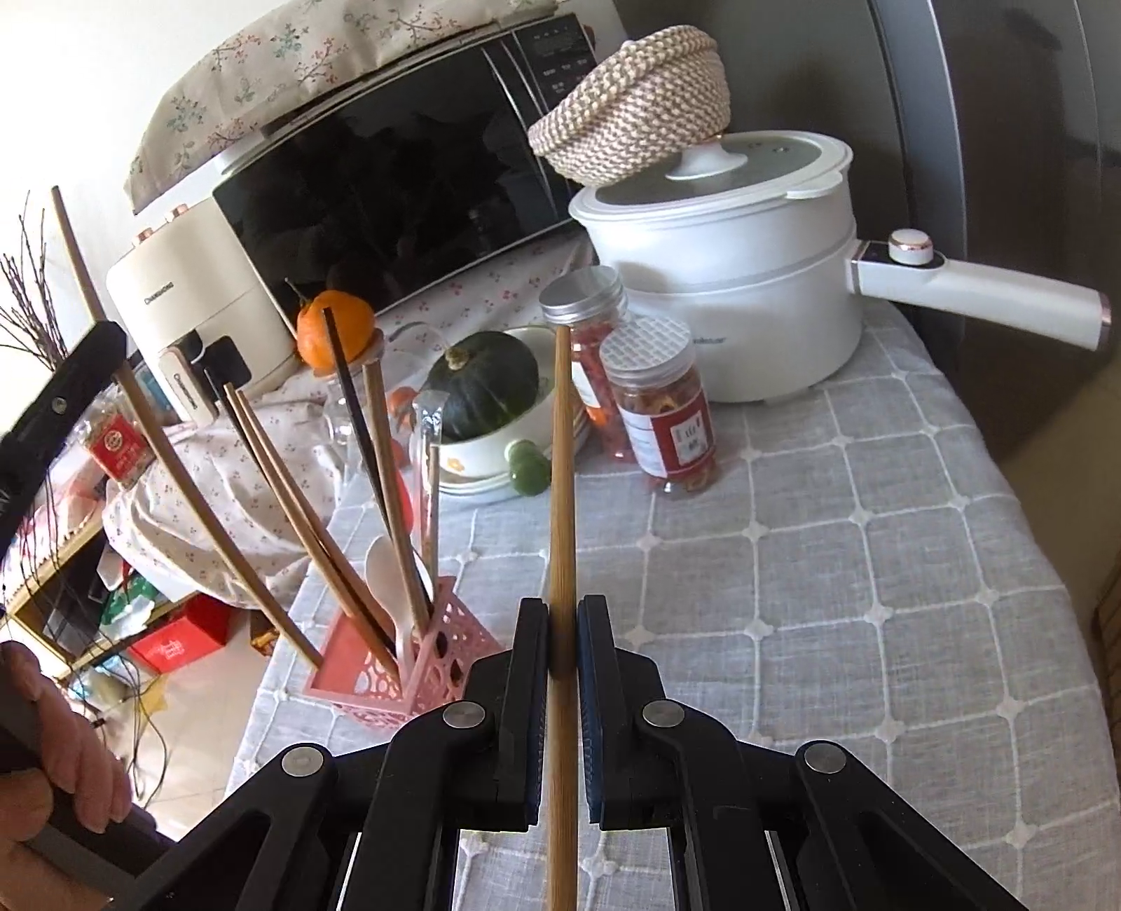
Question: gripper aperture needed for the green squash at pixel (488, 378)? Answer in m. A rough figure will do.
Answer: approx. 0.08 m

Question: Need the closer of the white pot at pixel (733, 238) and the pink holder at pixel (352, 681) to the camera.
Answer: the pink holder

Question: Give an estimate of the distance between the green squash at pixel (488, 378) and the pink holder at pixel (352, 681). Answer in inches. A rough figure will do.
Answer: approx. 10 in

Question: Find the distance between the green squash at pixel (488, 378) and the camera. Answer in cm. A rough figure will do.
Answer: approx. 39 cm

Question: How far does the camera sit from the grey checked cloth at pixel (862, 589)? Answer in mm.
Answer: approx. 260 mm

